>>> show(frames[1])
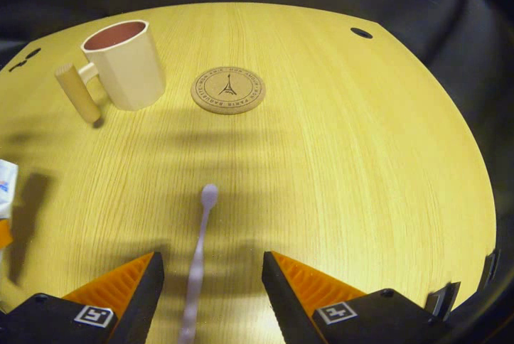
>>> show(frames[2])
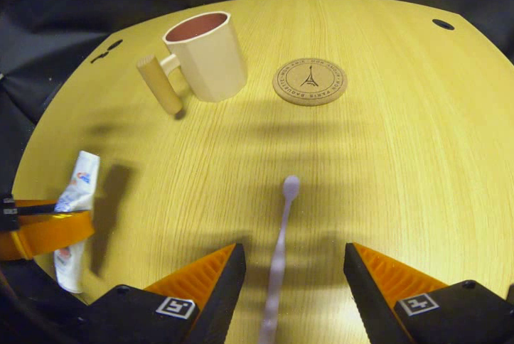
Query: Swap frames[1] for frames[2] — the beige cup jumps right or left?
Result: right
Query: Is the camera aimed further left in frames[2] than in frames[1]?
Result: yes
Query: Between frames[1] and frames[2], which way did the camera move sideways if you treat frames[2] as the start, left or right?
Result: right
